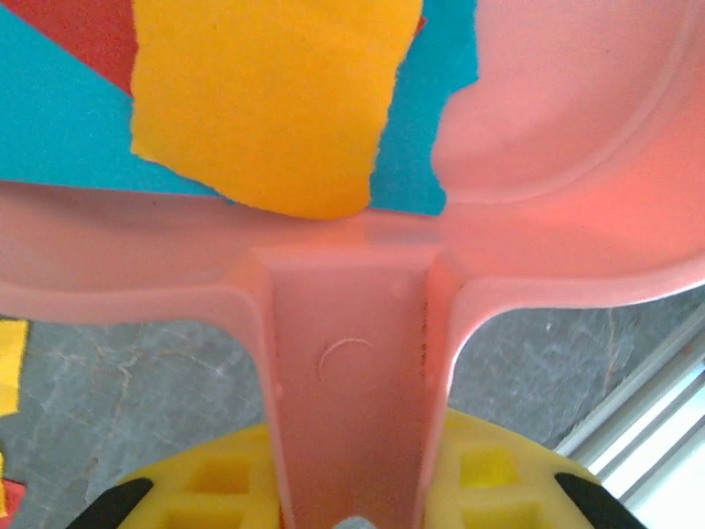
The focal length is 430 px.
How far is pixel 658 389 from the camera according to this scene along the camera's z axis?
0.33 metres

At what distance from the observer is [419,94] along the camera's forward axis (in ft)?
0.24

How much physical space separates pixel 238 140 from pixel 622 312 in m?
0.34

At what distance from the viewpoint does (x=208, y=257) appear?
0.06 metres

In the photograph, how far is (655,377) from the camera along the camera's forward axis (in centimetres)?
32.9

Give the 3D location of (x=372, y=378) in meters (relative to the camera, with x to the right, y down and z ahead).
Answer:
(0.004, 0.017, 0.065)

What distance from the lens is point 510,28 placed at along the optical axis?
0.240 ft

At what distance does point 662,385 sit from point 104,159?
0.40 meters

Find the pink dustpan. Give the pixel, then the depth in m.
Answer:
(551, 132), 0.080 m

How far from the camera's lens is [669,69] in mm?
74

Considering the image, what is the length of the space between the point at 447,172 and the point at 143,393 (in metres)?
0.24

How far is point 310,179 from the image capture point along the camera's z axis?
0.218 feet

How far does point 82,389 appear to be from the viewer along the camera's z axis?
24.5cm

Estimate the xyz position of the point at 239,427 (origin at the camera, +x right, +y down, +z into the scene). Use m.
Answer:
(-0.066, 0.099, 0.265)

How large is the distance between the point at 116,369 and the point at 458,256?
0.805 ft
